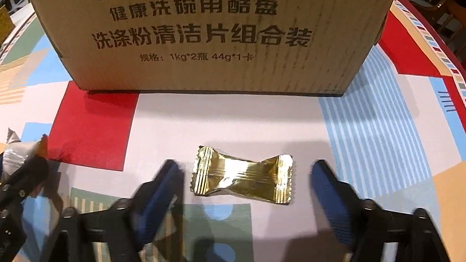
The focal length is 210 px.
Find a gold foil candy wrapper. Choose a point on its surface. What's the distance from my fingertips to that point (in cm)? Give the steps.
Where the fingertips would meet: at (247, 161), depth: about 12.9 cm
Gold foil candy wrapper: at (242, 179), depth: about 11.6 cm
Ahead = object depth - fingertip depth = 11.6 - 12.9 = -1.3 cm
Right of the fingertips: about -0.3 cm
Down from the fingertips: about 0.8 cm
Total distance = sqrt(ahead^2 + right^2 + down^2) = sqrt((-1.3)^2 + (-0.3)^2 + 0.8^2) = 1.6 cm
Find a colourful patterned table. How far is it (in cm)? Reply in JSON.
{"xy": [377, 128], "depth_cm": 14.4}
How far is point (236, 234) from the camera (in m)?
0.103
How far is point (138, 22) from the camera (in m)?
0.098
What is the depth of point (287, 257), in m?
0.095
